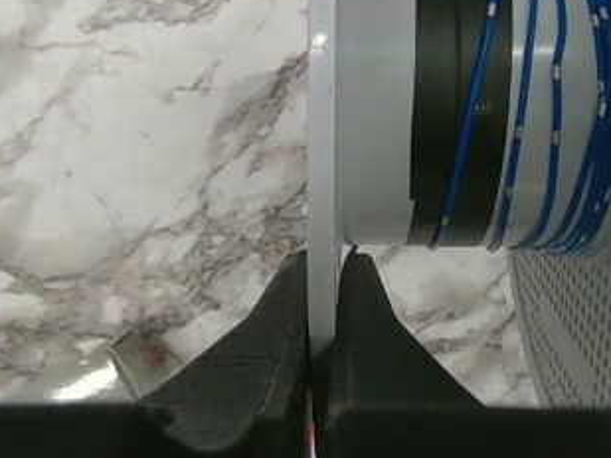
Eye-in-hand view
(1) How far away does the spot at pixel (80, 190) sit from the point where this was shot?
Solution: 410 millimetres
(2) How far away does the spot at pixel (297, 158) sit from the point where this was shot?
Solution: 403 millimetres
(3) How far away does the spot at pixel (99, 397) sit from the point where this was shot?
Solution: 353 millimetres
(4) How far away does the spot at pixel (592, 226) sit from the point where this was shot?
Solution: 164 millimetres
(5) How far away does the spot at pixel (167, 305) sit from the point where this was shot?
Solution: 409 millimetres
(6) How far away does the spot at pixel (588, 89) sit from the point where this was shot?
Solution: 149 millimetres
